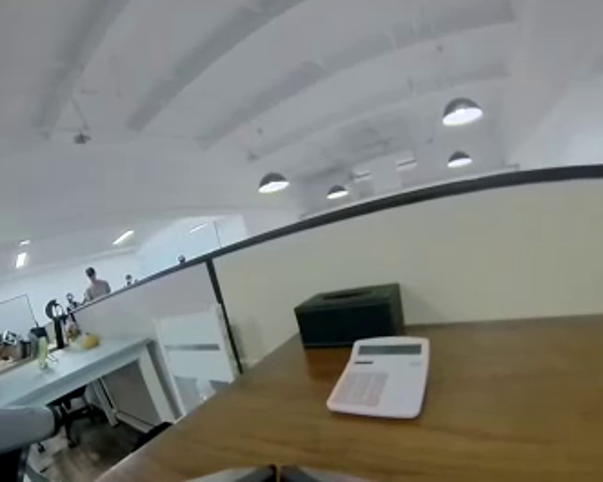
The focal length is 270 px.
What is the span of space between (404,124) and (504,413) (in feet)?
17.492

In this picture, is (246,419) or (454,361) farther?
(454,361)

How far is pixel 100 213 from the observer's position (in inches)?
138.23

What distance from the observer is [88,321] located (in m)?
1.562

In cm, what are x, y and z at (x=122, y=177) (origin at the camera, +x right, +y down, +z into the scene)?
(-259.7, -108.8, 376.4)

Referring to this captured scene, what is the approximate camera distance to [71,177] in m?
3.181

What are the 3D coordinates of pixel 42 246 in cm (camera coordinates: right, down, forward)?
(-383.4, -21.3, 323.6)

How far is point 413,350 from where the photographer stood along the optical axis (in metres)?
0.357

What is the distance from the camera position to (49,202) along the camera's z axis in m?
2.956

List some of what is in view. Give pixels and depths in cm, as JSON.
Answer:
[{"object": "calculator", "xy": [382, 375], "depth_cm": 33.3}]

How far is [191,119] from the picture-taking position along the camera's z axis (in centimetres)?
405.1

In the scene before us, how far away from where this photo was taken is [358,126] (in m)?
4.816

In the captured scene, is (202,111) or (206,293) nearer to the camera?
(206,293)

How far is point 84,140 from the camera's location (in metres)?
2.866

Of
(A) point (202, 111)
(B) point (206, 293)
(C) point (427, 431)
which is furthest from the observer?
(A) point (202, 111)

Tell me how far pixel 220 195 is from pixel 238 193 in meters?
0.417

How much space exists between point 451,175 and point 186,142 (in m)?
4.678

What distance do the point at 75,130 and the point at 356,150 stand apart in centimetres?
452.5
